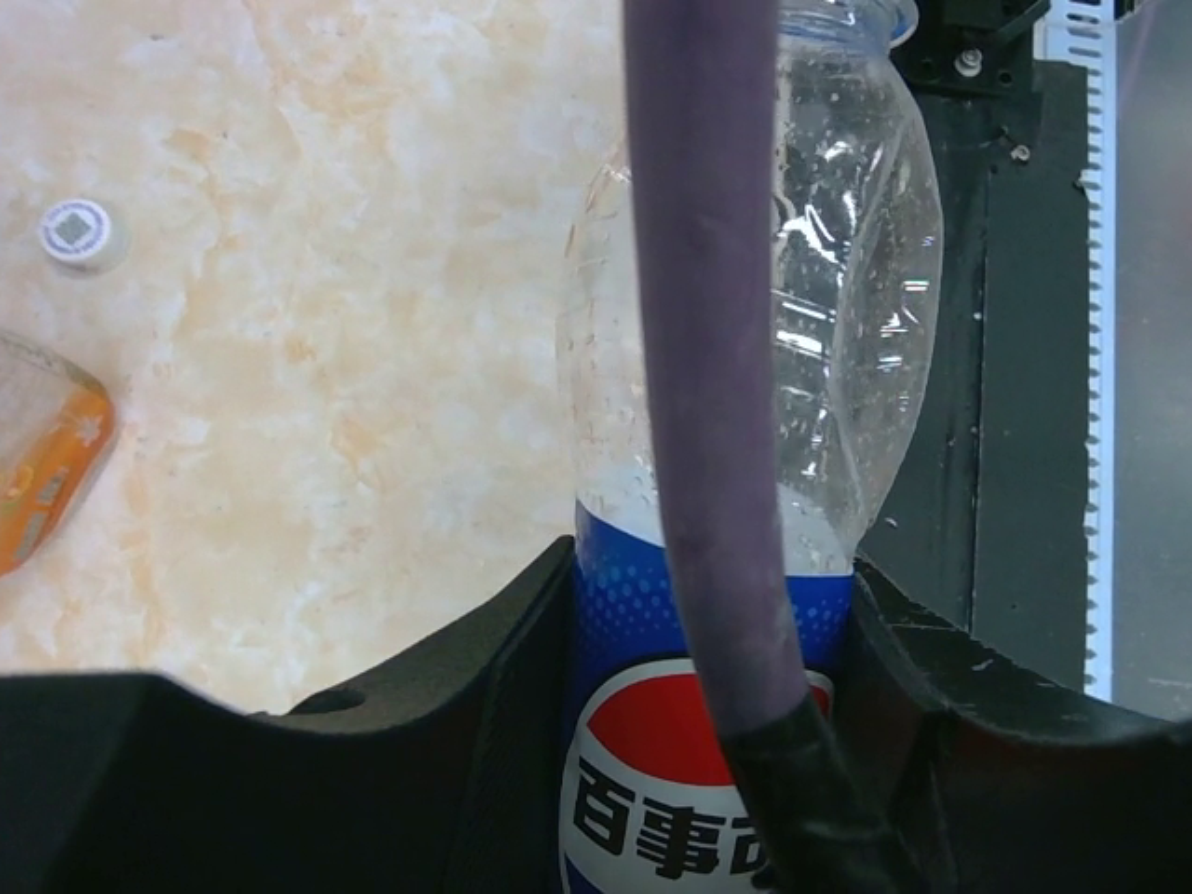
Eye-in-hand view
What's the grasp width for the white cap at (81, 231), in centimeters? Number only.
3.5

